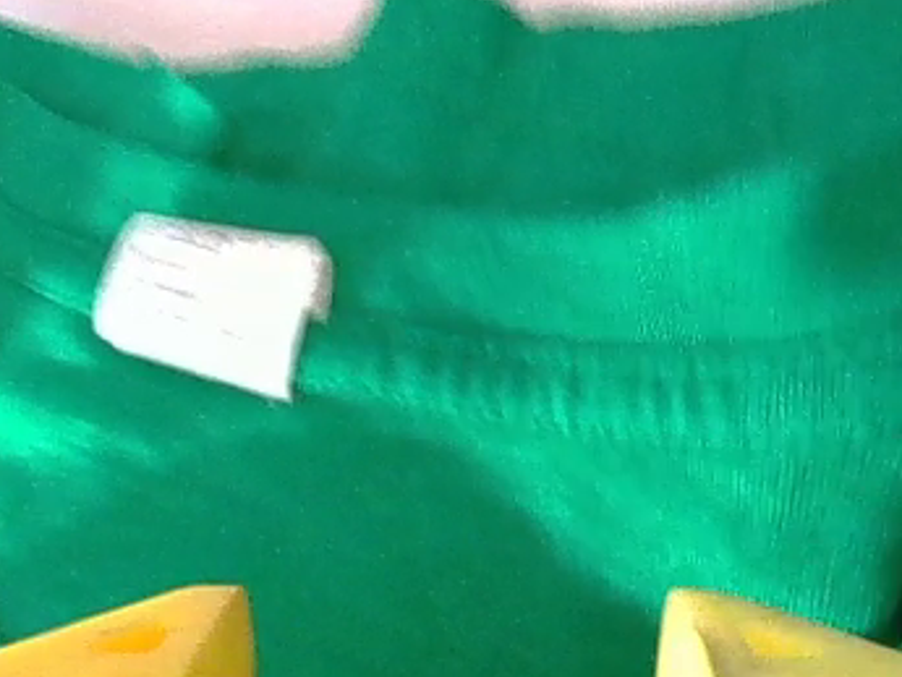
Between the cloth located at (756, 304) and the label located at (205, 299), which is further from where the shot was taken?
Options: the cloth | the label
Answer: the label
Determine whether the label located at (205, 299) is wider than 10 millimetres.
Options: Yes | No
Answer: Yes
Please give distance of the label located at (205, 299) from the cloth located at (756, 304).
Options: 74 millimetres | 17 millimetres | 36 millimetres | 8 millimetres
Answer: 74 millimetres
